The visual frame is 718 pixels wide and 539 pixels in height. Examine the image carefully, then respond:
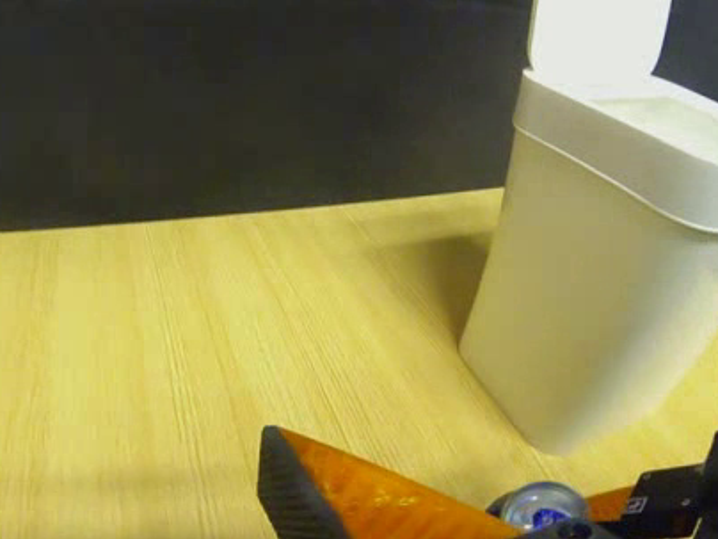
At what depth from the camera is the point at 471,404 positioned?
0.443 meters

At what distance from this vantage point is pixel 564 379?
0.390 m

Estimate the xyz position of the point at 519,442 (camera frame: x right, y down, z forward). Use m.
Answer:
(0.136, 0.148, 0.414)

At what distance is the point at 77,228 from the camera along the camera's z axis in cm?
54.9

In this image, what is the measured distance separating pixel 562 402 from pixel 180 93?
458mm

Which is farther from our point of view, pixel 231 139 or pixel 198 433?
pixel 231 139

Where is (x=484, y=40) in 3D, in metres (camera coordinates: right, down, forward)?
(0.166, -0.280, 0.604)

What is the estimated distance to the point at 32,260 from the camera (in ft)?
1.579

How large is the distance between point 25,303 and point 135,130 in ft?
0.730

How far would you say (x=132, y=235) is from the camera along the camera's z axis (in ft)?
1.810

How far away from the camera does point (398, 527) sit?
109 millimetres

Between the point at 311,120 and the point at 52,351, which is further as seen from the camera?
the point at 311,120

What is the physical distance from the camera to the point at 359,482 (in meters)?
0.126

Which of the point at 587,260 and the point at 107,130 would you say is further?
the point at 107,130

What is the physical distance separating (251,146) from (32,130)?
0.747 ft

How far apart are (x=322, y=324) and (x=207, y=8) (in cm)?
34.1

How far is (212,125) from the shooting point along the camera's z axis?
541 millimetres
